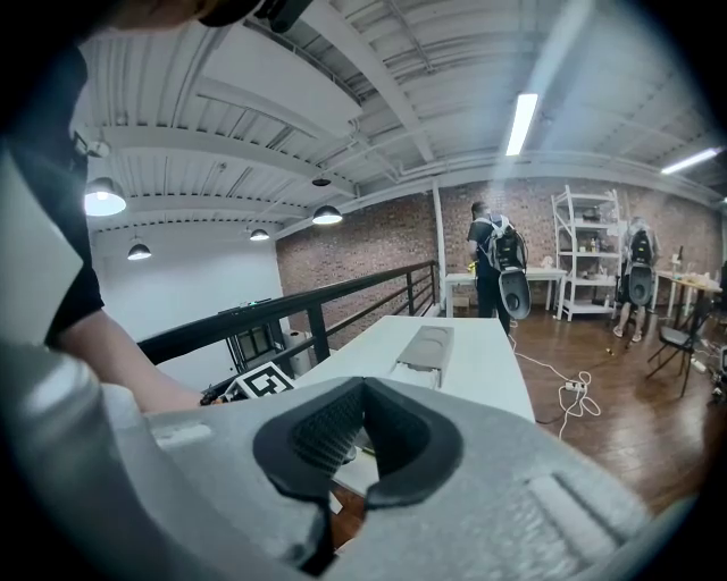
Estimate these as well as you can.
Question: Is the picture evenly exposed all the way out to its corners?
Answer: No, the corners fade to black around a rounded fisheye view.

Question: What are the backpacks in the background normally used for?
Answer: They are used for carrying belongings or gear on a person's back.

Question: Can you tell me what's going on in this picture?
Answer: A gripper is held over a white table in a brick-walled loft workspace, while two people wearing backpacks stand at tables in the background.

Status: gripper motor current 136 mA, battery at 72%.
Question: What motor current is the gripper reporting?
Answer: 136 mA

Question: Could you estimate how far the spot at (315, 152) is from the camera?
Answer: 2.26 m

